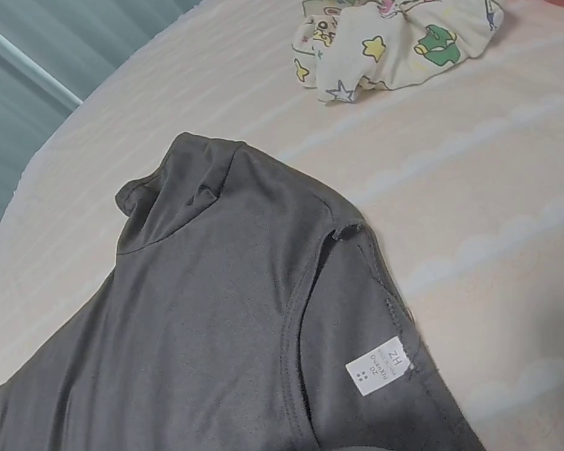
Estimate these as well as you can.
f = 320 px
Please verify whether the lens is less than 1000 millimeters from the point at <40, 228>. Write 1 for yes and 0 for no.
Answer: 1
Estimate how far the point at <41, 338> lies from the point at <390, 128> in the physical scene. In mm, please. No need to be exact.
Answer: approx. 495 millimeters
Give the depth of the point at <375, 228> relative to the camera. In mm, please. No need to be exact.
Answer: approx. 207 millimeters
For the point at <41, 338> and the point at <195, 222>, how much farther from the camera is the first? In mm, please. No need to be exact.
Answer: approx. 74 millimeters
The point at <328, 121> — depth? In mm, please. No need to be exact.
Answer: approx. 289 millimeters
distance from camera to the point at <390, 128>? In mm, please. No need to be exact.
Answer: approx. 250 millimeters
